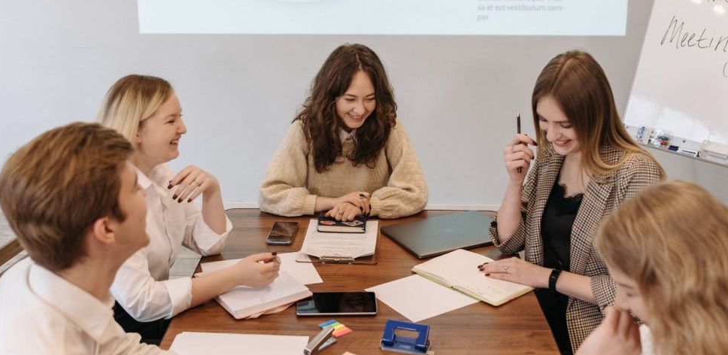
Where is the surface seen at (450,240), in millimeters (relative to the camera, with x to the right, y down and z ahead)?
(244, 178, 1859)

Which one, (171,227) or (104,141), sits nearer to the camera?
(104,141)

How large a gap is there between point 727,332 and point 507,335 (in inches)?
18.9

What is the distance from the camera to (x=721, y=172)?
3596 millimetres

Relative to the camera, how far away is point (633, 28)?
3.46m

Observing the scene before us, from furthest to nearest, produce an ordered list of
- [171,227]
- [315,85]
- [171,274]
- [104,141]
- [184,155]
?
[184,155] → [171,274] → [315,85] → [171,227] → [104,141]

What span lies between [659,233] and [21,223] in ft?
3.12

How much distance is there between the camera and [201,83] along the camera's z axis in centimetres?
365

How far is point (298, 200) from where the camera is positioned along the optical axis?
2.08 m

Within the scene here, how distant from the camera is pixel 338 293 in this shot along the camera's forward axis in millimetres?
1517

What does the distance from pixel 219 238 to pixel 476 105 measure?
219 cm

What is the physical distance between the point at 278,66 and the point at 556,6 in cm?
151

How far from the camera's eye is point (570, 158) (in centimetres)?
183

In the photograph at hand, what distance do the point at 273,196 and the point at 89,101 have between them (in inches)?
83.7

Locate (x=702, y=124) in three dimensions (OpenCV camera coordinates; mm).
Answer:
(1245, -195, 2427)

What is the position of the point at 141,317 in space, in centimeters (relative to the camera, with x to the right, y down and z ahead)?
(-51, 32, 151)

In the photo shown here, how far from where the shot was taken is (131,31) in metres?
3.58

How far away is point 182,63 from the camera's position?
362 cm

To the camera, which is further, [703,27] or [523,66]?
[523,66]

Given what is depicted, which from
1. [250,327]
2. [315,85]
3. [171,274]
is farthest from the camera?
[171,274]

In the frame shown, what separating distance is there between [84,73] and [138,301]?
102 inches

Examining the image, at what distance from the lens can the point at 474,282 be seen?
5.19 feet
